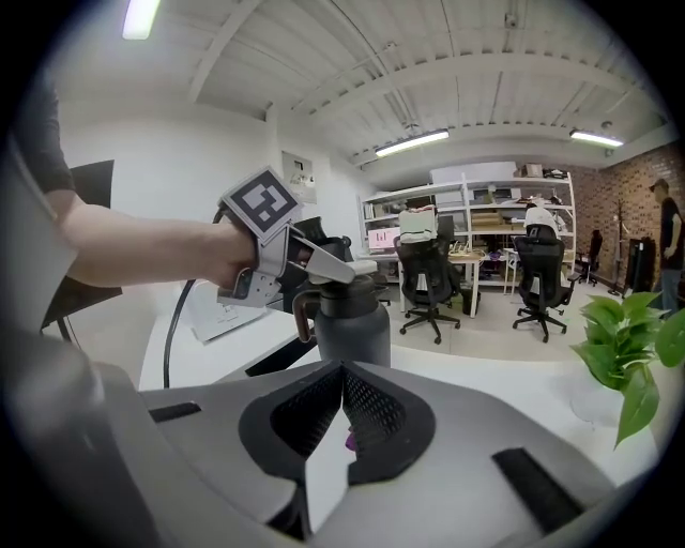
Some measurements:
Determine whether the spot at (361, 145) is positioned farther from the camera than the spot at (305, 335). Yep
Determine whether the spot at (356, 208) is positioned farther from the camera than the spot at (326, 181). Yep
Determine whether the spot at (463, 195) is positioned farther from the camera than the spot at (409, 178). Nope
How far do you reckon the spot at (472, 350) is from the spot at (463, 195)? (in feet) 7.8 feet
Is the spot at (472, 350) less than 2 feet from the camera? Nope
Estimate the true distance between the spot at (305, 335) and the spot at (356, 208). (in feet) 10.6 feet
